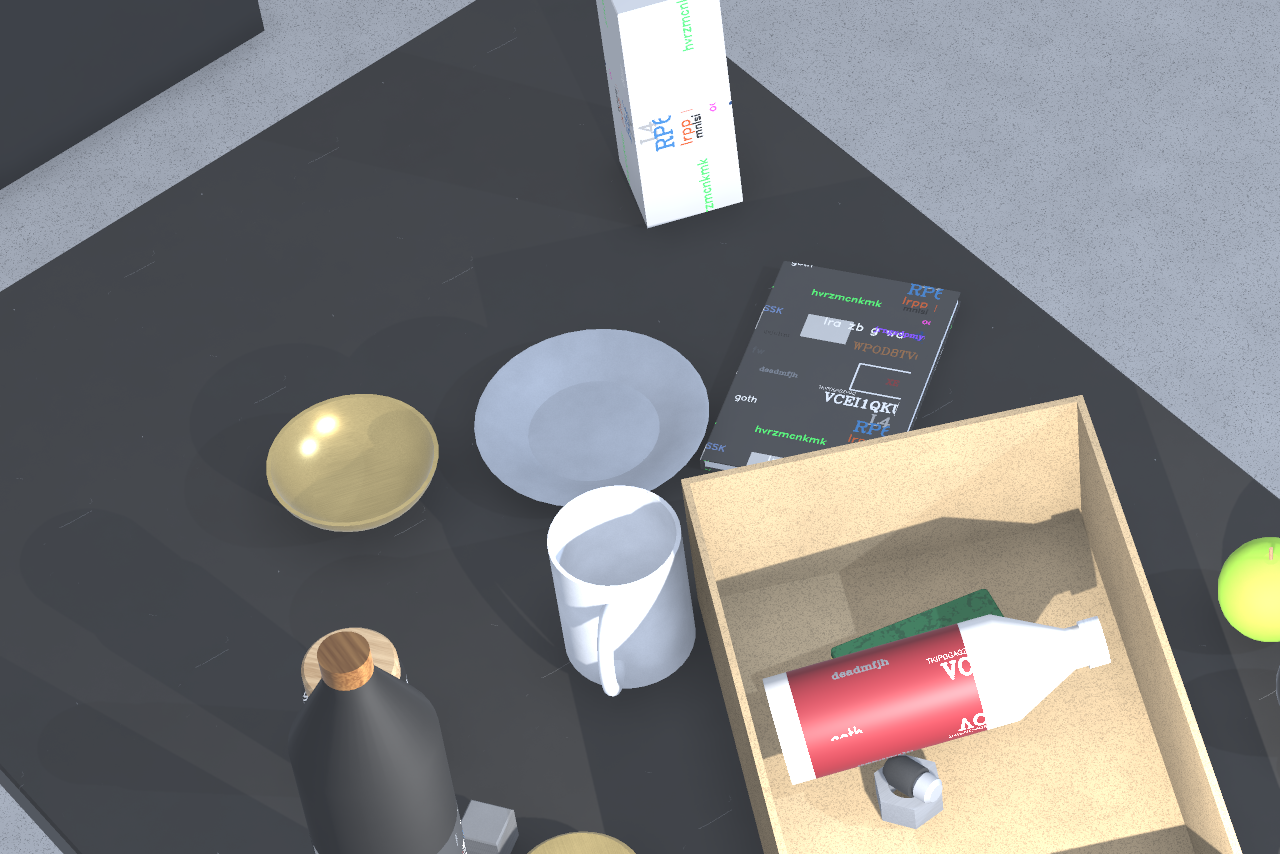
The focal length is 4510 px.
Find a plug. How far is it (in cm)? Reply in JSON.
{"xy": [912, 779], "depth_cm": 276.7}
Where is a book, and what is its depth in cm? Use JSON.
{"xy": [830, 365], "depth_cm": 303.8}
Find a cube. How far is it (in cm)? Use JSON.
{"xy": [489, 828], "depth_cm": 278.9}
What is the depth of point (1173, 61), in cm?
454.3
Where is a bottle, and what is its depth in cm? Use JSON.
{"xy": [371, 760], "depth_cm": 255.1}
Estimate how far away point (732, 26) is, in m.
4.640
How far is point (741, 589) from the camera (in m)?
2.924
